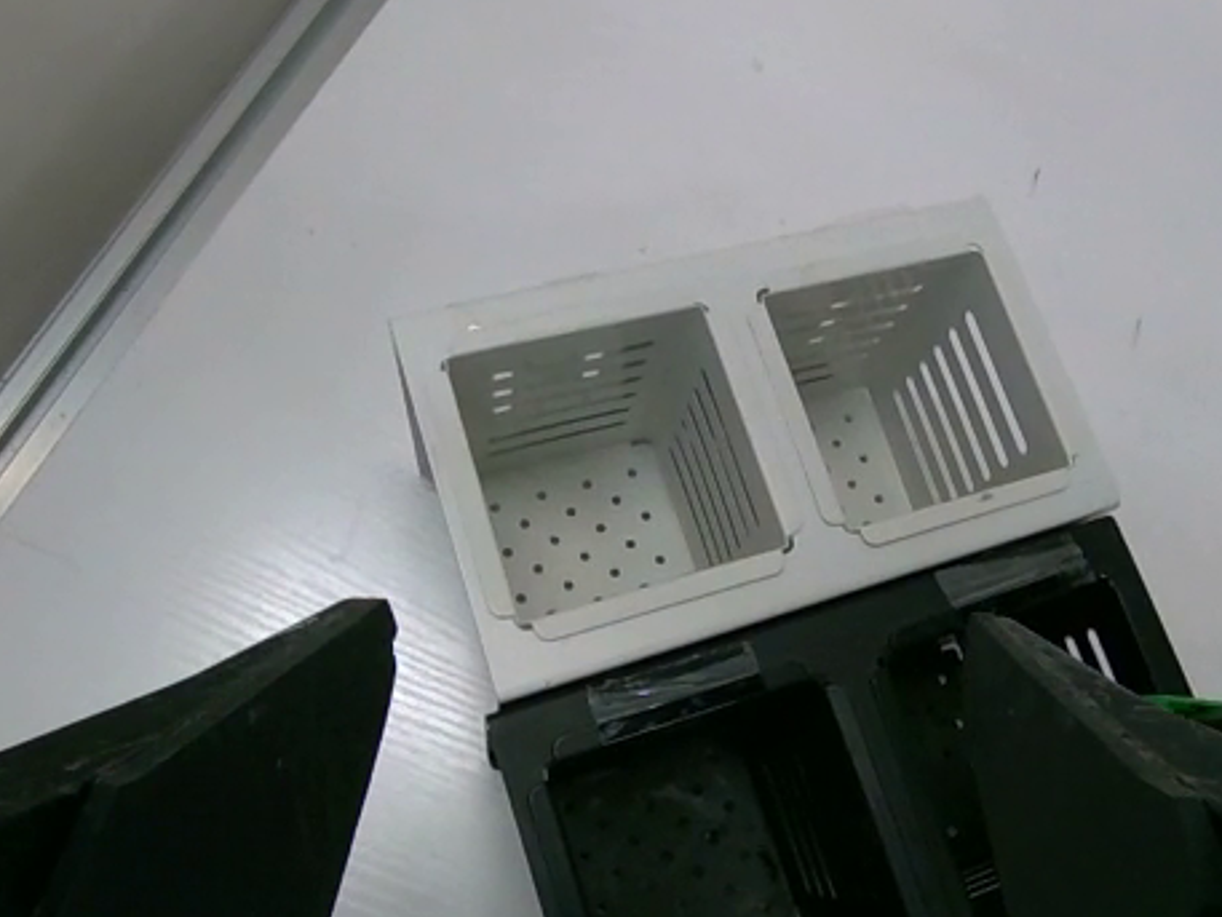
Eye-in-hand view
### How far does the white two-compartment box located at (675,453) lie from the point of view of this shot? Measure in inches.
14.6 in or so.

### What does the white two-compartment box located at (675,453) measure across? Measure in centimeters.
Somewhere near 10.4 cm.

